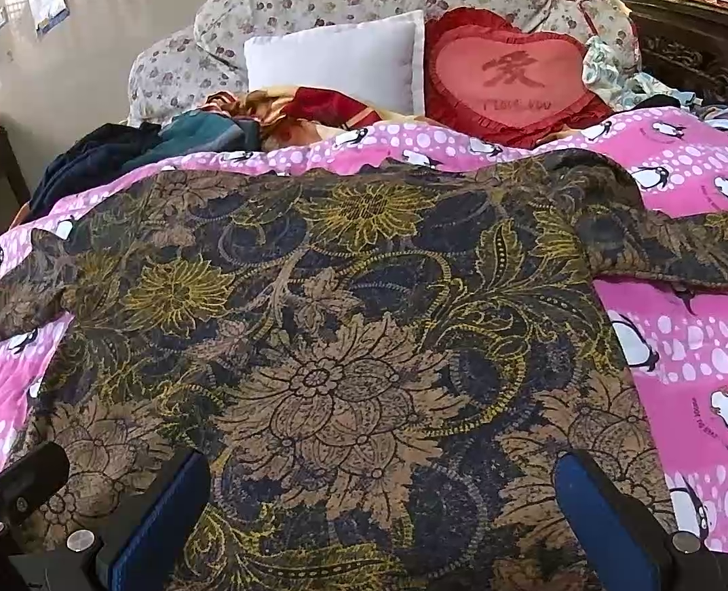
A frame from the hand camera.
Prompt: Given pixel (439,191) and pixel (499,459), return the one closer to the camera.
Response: pixel (499,459)

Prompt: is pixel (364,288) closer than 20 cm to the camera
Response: no

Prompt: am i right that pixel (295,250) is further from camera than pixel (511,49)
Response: no

